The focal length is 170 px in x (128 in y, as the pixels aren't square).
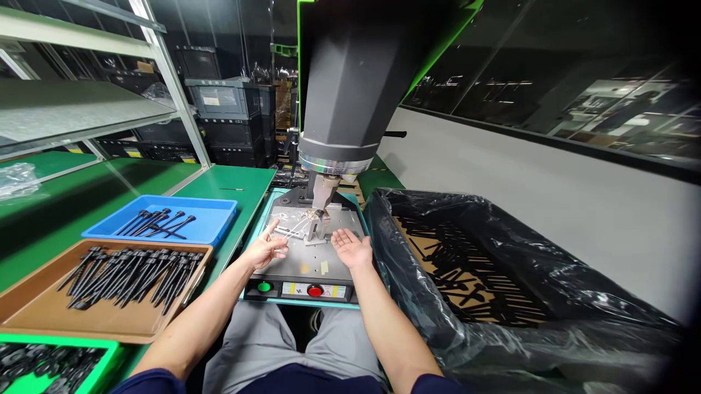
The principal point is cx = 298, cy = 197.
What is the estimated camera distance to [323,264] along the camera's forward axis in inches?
20.44

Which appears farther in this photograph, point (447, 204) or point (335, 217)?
point (447, 204)

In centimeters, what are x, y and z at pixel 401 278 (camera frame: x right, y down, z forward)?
(28.8, 30.1, 48.1)

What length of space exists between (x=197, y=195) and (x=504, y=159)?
2828 millimetres

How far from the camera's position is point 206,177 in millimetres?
987

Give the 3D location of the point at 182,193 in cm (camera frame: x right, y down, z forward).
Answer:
(-54.8, -2.6, 80.6)

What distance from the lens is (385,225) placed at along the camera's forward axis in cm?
60.5

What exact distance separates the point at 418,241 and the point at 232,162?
1.56 metres

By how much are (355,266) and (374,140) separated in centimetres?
40.0

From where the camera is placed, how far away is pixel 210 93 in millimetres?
1131

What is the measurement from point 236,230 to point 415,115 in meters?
2.36

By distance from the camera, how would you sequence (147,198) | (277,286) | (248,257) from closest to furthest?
(248,257), (277,286), (147,198)

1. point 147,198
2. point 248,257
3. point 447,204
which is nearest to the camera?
point 248,257

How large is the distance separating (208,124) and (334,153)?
143.0 centimetres

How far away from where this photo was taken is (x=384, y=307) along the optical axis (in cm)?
36.4

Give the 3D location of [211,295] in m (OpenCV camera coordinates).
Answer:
(-0.170, 0.253, 0.332)

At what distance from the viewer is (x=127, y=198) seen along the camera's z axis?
119.1cm

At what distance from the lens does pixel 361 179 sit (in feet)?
9.53

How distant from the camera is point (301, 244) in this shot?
1.884ft

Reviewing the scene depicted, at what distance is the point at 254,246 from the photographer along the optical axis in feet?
1.32

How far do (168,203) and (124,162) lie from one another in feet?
2.48

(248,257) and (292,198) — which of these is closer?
(248,257)

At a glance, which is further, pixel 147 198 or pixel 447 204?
pixel 447 204
